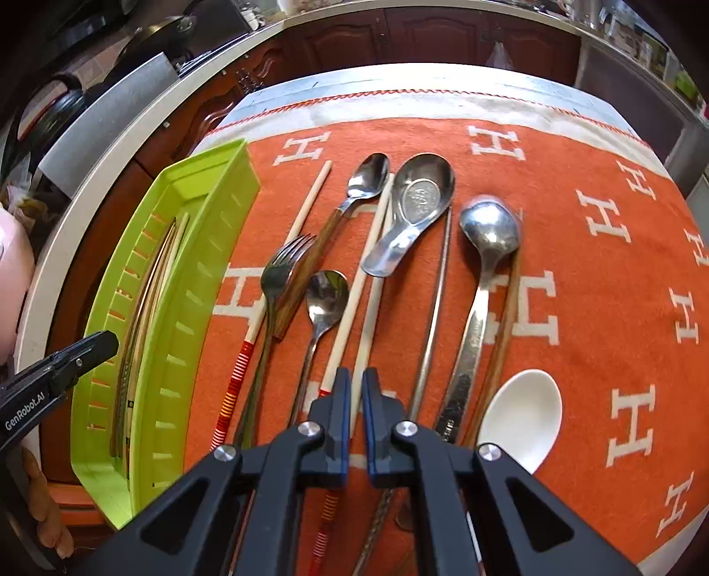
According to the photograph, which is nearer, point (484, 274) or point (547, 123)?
point (484, 274)

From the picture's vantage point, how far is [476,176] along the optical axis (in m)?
0.166

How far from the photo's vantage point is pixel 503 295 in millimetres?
131

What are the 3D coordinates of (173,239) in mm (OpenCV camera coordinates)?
(-165, -60, 201)

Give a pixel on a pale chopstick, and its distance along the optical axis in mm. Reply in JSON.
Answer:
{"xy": [356, 293], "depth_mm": 146}

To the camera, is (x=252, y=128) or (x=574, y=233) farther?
(x=252, y=128)

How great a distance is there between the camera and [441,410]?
113mm

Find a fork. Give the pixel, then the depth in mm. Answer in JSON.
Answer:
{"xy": [284, 266], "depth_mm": 145}

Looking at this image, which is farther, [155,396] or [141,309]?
[141,309]

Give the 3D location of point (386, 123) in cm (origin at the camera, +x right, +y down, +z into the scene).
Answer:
(2.9, -17.0, 21.0)

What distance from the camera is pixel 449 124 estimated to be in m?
0.196

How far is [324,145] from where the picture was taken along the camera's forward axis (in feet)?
0.701

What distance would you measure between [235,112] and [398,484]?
494mm

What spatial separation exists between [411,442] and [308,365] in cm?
7.9

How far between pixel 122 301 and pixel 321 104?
297mm

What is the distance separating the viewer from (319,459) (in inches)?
2.73

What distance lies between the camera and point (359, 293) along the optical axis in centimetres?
14.6

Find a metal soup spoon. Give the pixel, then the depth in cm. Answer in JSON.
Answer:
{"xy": [417, 204], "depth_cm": 15.8}

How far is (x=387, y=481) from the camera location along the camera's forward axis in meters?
0.066

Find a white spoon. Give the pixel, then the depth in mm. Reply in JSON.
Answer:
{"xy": [523, 412], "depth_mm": 100}

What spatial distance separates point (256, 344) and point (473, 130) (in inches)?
9.60
